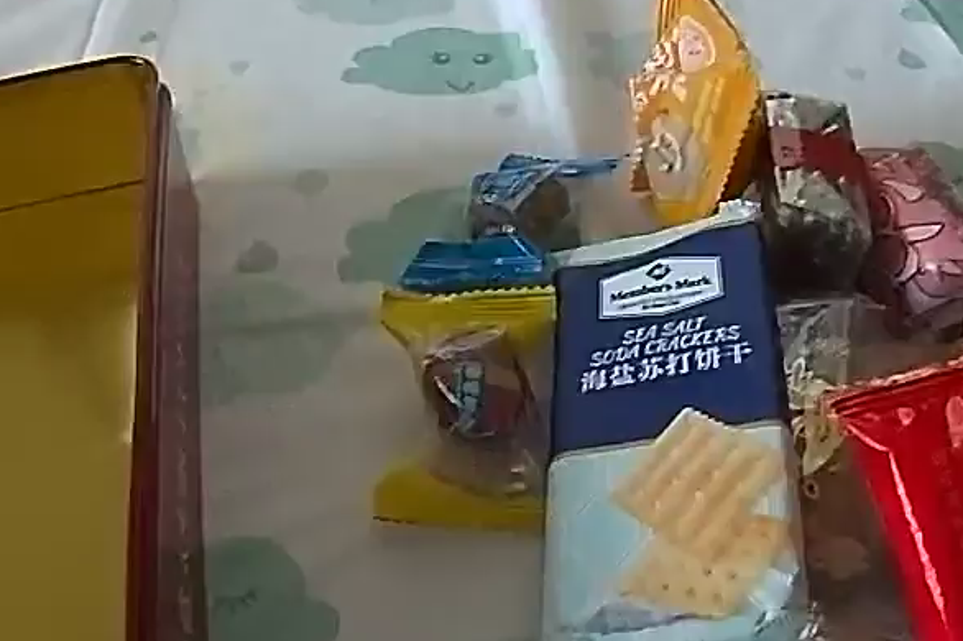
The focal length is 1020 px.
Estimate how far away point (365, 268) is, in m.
0.278
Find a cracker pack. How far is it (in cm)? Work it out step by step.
Position in the image: (669, 475)
Edges: (550, 461), (788, 433)
Size in pixels = sqrt((788 - 550)^2 + (461 - 433)^2) = 240 px
Real size ≈ 5.1 cm
Depth = focal length * real size / size in pixels = 1020 * 5.1 / 240 = 21.7 cm
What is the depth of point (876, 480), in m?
0.188
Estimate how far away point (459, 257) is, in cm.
26.5
